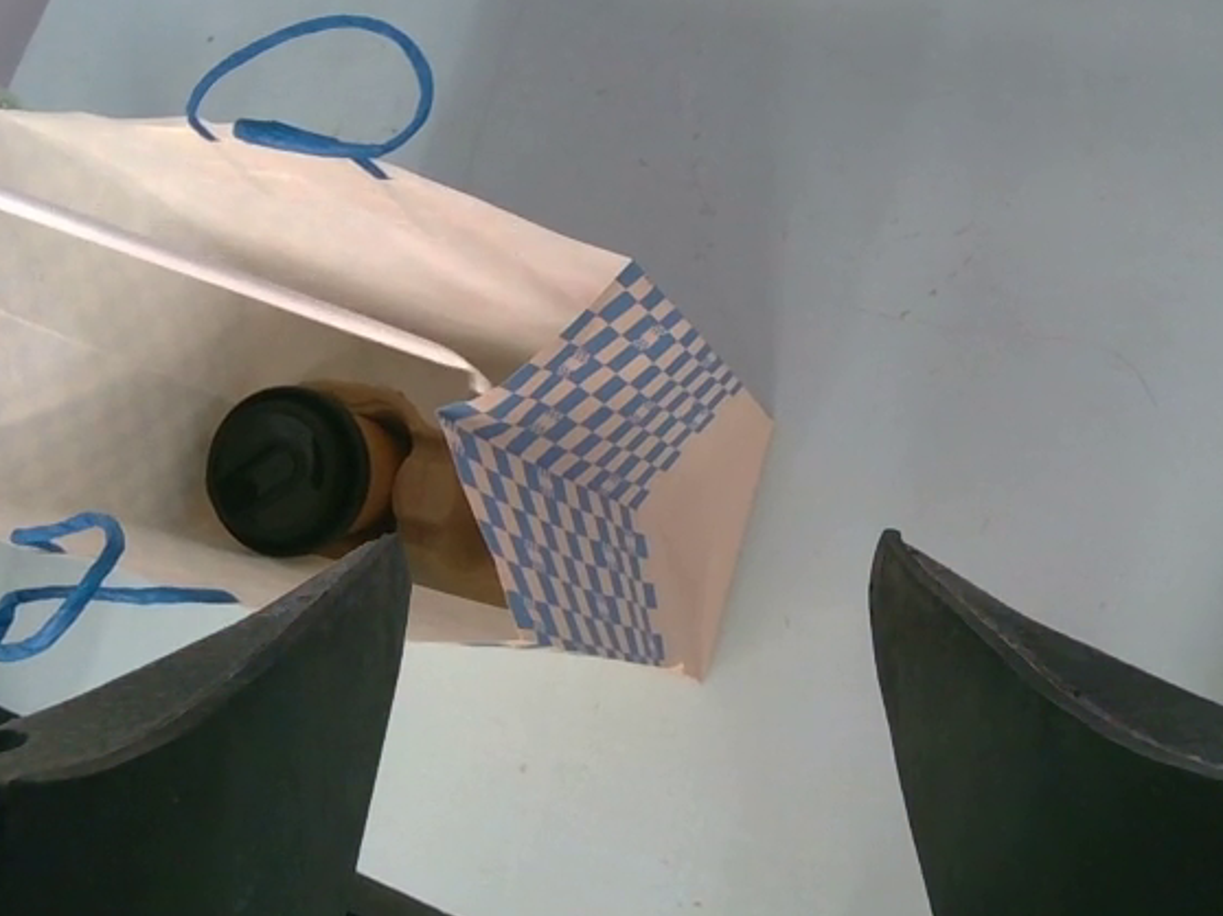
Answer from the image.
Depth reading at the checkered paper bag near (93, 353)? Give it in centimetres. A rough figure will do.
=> 42cm.
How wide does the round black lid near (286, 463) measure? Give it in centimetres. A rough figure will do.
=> 8cm.
